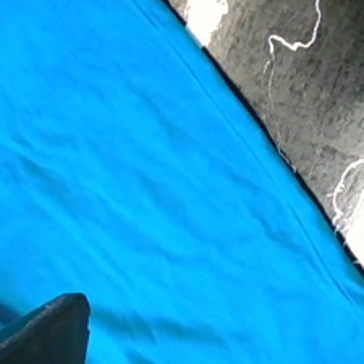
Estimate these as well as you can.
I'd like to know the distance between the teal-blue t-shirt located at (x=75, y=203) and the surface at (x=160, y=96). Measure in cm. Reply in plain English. 7.7 centimetres or so.
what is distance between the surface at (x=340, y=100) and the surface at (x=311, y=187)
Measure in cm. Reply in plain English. I'd say 3.9 centimetres.
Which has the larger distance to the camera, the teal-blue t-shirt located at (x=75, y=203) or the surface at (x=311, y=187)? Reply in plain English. The teal-blue t-shirt located at (x=75, y=203) is more distant.
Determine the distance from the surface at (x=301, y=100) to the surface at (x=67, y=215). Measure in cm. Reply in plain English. Around 13.8 centimetres, point to point.
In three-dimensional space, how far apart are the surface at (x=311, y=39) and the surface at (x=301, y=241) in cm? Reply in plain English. They're about 8.5 centimetres apart.
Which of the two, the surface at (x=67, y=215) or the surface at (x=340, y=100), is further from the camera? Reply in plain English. The surface at (x=67, y=215) is the farther one.
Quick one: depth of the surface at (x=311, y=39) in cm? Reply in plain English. Depth: 24.1 centimetres.
